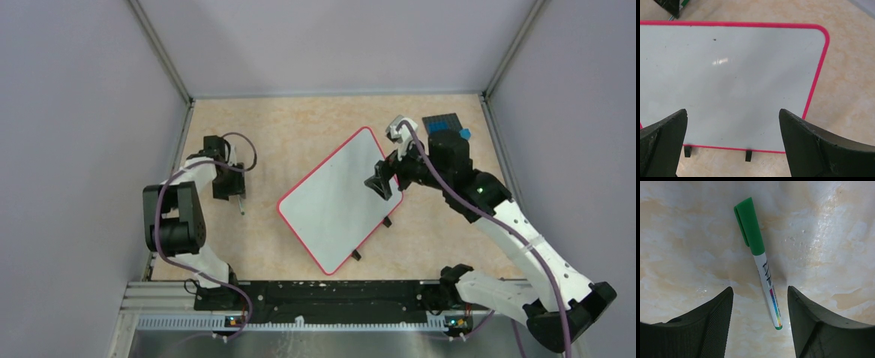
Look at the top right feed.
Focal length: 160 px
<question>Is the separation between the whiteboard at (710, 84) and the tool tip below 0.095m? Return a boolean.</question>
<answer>False</answer>
